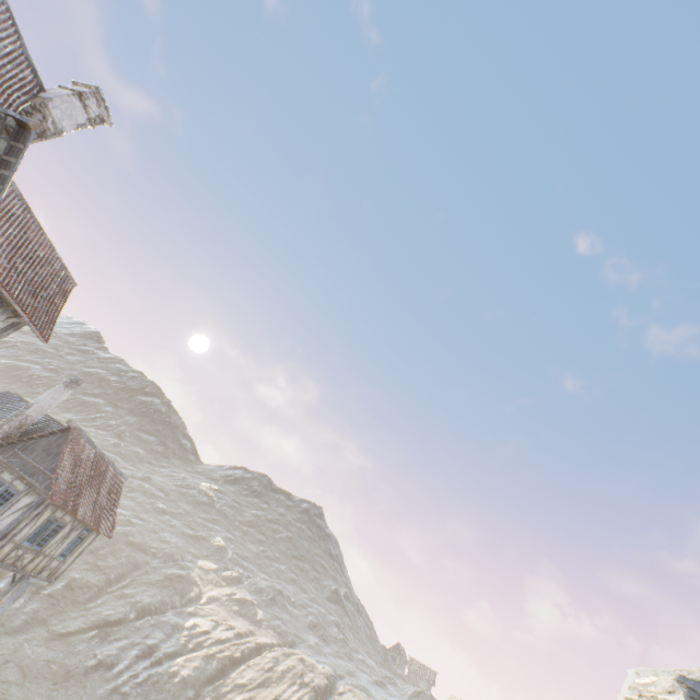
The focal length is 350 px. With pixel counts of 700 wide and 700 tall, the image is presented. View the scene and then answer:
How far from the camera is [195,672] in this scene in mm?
35375

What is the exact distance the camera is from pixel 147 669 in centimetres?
3309

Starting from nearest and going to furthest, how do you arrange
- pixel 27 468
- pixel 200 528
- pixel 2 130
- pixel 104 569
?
pixel 2 130 → pixel 27 468 → pixel 104 569 → pixel 200 528

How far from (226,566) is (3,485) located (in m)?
58.8

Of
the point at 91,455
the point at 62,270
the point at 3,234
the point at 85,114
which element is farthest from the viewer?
the point at 91,455

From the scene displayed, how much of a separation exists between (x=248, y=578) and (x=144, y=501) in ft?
82.1

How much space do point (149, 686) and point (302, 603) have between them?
4477 cm

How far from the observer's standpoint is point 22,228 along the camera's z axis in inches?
537

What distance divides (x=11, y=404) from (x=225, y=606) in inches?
1789

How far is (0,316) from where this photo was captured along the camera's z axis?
12898 millimetres

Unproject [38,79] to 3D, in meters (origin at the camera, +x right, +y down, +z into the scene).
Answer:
(-11.95, -10.39, 13.44)

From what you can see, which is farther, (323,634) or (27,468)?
(323,634)

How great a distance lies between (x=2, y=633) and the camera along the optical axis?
94.8ft

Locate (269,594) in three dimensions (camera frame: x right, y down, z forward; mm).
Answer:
(-14190, 43150, 61781)

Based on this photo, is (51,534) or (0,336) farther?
(51,534)

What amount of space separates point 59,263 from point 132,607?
42.3 meters

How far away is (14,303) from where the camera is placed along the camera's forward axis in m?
12.9

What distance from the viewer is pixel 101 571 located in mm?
41906

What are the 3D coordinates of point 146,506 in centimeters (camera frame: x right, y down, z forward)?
(-3868, 2977, 6638)

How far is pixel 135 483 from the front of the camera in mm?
73375

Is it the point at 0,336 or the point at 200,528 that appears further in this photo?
the point at 200,528

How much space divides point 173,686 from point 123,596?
1253 cm

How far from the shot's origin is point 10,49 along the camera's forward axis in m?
12.1
